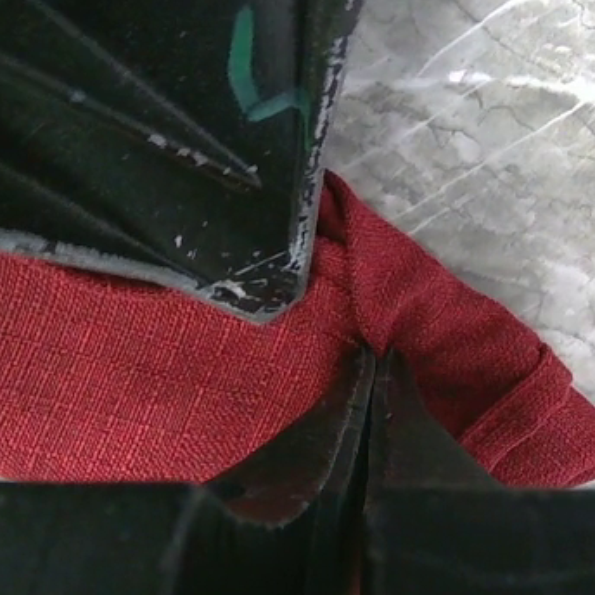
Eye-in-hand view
Q1. How far apart sideways are the gripper tips and the red cloth at x=25, y=369, and in what direction (cm)? Answer in JSON. Use signs: + is right.
A1. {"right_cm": -6.9}

Q2. How far into the scene is the red cloth at x=25, y=369, counting from the camera (cm)? Answer in JSON.
A2. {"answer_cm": 13.3}

